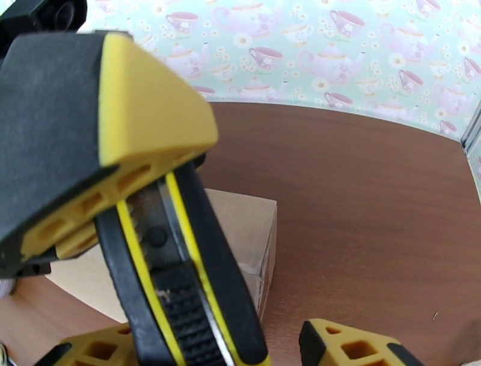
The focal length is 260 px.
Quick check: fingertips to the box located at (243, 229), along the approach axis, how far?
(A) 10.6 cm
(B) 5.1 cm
(A)
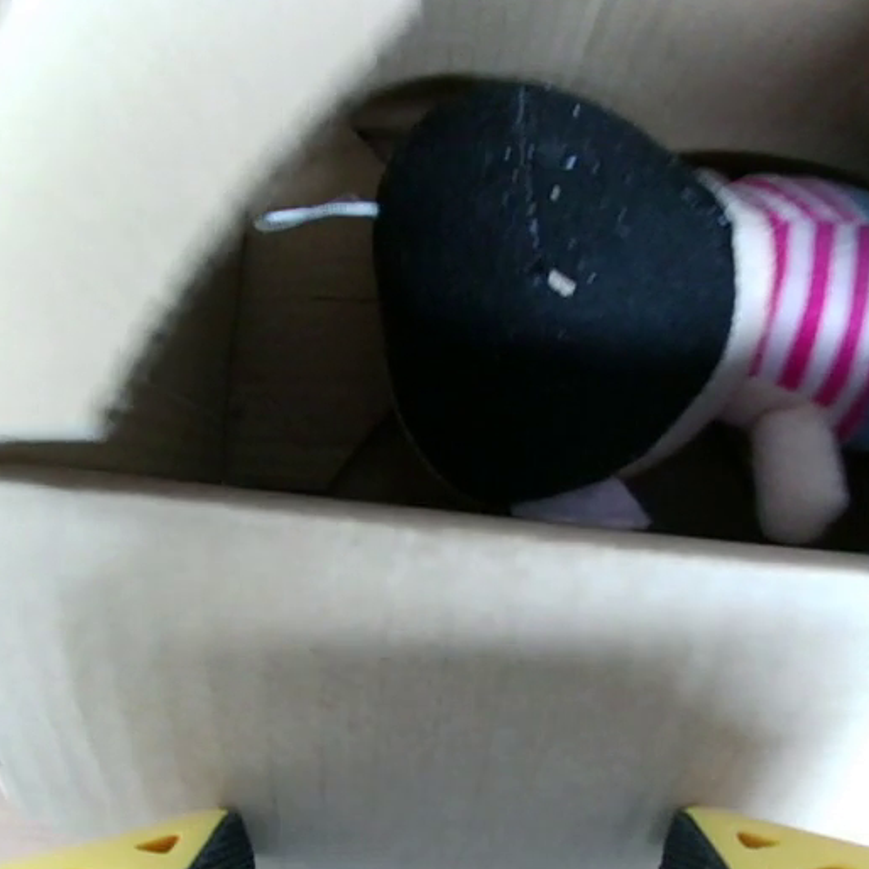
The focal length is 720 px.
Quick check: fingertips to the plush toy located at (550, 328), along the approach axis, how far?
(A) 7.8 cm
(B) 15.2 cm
(A)
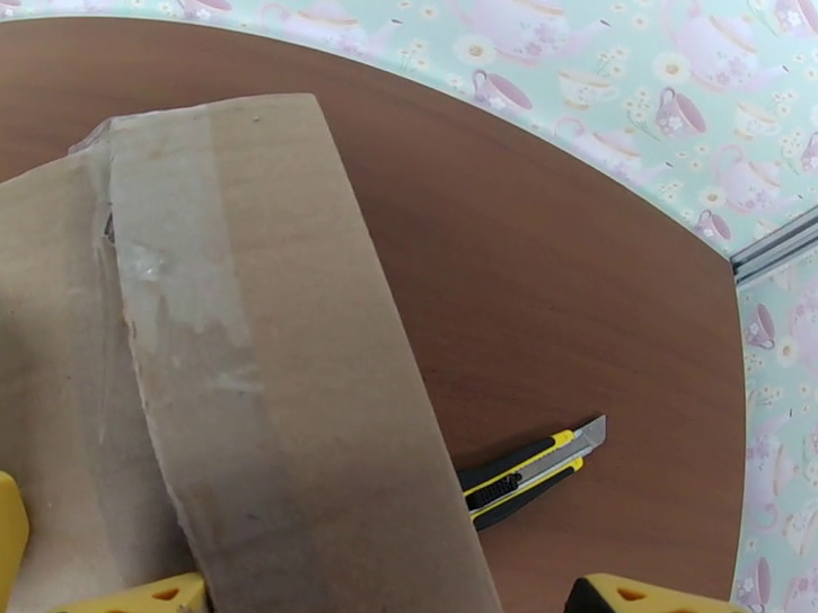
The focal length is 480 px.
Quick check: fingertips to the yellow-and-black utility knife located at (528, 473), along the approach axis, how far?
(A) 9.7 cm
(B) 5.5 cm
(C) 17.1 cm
(C)
